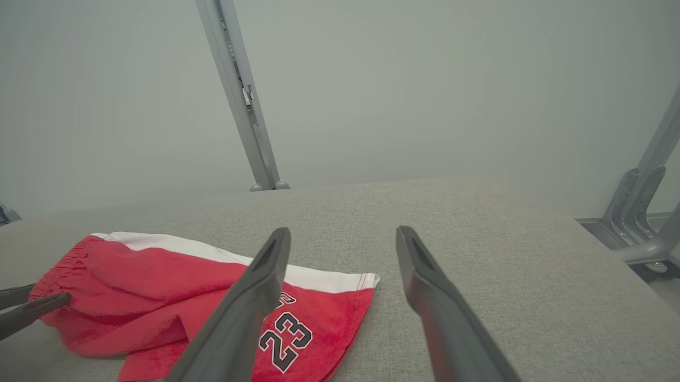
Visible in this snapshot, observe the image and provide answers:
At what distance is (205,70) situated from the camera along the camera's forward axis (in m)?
0.596

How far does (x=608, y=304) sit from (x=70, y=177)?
3.997 feet

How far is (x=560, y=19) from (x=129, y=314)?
82.3cm

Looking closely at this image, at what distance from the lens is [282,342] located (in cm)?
20.0

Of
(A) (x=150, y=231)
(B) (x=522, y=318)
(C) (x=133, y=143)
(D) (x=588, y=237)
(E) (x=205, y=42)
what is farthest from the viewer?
(C) (x=133, y=143)

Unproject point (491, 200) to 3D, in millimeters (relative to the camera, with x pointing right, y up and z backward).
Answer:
(213, 18, -367)

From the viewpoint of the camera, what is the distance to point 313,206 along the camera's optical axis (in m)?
0.394

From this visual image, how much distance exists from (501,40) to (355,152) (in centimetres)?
39.2

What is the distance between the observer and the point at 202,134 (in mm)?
684

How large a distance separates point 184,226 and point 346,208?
0.235 m

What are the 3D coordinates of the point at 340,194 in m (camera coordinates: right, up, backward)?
(0.002, 0.030, -0.423)

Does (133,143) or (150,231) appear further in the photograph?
(133,143)

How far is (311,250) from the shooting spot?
304mm

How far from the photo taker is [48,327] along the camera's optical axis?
24.9 cm

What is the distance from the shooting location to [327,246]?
306 mm

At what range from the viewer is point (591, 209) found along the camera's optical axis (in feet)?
2.373

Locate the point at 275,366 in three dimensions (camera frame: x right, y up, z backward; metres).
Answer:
(-0.046, -0.113, -0.191)

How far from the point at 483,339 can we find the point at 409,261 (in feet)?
0.104

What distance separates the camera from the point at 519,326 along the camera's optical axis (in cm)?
20.7

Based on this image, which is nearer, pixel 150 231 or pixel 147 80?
pixel 150 231

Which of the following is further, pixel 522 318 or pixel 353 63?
pixel 353 63

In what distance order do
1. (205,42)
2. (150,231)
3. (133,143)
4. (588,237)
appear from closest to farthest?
(588,237) < (150,231) < (205,42) < (133,143)

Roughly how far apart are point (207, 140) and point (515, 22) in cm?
75.0
